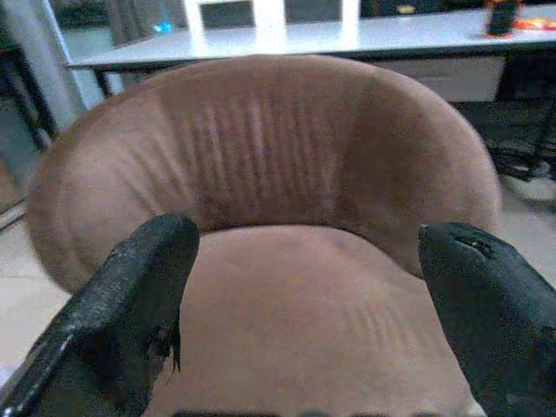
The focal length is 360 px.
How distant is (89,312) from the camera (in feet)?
0.197

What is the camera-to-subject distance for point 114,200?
672 mm

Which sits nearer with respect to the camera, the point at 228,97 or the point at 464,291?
the point at 464,291

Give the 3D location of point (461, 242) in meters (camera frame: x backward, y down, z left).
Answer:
(-0.083, 0.007, -0.043)

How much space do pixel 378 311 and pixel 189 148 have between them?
0.497m

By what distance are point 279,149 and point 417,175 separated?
29.3 centimetres

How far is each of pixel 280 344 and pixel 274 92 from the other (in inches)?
20.08

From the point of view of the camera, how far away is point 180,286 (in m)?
0.088

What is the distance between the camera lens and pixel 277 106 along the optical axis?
2.490ft

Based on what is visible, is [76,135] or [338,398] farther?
[76,135]

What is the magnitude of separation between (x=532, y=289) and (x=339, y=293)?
1.888 ft

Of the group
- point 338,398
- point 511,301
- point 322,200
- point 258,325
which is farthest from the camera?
point 322,200

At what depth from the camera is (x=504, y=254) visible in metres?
0.075

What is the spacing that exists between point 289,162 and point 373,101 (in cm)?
21.1

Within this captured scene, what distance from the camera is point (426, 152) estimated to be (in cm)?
61.2

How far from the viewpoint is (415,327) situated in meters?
0.563

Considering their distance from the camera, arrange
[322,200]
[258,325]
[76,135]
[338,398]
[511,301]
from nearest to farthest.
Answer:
[511,301]
[338,398]
[258,325]
[76,135]
[322,200]

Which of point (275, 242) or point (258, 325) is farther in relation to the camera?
point (275, 242)

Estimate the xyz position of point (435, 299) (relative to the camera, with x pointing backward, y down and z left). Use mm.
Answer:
(-92, 23, -41)

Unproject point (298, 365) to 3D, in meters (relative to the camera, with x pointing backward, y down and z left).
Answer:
(-0.509, 0.222, -0.029)

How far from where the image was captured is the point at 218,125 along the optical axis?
76.3 centimetres

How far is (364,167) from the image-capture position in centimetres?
70.9

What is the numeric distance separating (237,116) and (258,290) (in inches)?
14.69
